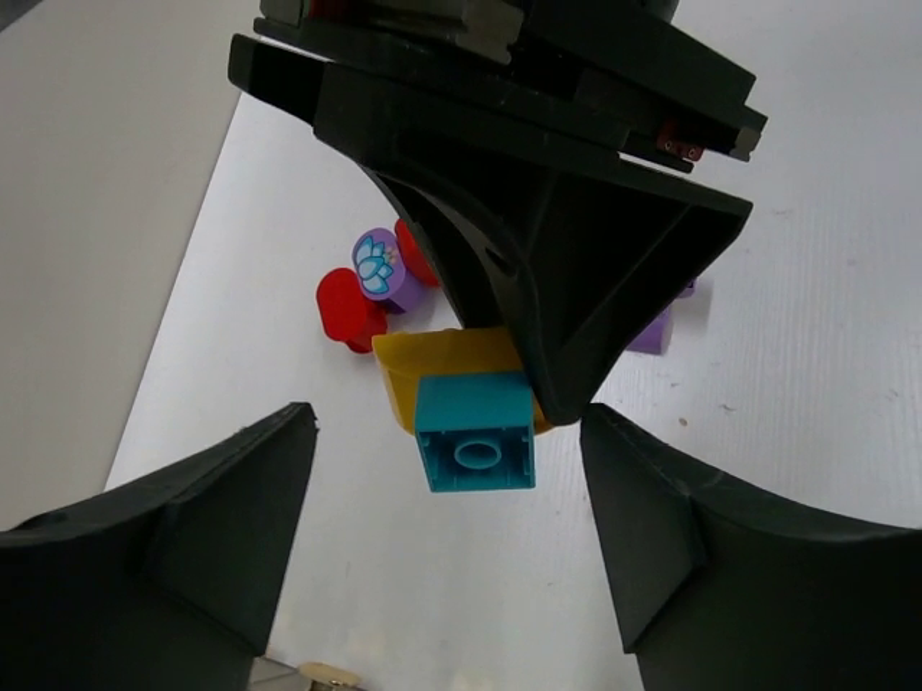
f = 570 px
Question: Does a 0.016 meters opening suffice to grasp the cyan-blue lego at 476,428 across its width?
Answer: No.

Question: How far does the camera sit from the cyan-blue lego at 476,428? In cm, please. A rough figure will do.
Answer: 15 centimeters.

